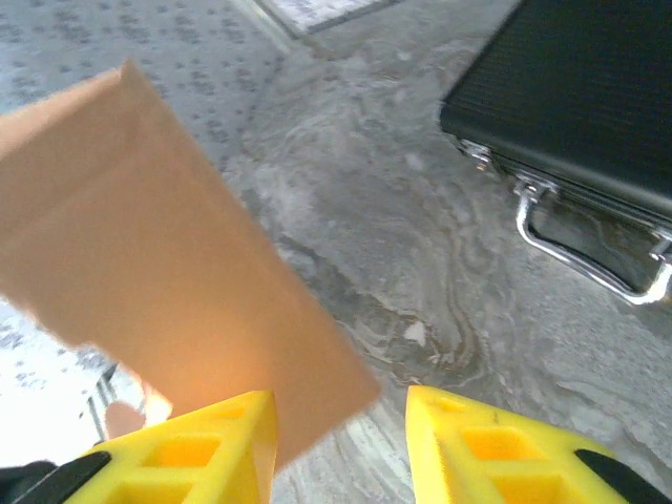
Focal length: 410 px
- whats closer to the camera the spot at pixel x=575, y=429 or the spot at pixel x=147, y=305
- It looks like the spot at pixel x=147, y=305 is nearer.
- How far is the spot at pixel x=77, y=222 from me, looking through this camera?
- I'd say 8.0 centimetres.
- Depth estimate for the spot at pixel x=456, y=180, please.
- Its depth is about 36.9 centimetres.
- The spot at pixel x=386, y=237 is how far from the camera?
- Depth: 39.7 centimetres.
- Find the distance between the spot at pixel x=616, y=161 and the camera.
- Depth: 21.6 centimetres.
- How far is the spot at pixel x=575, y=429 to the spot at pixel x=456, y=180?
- Around 21.8 centimetres.
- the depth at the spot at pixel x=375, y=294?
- Its depth is about 37.6 centimetres.
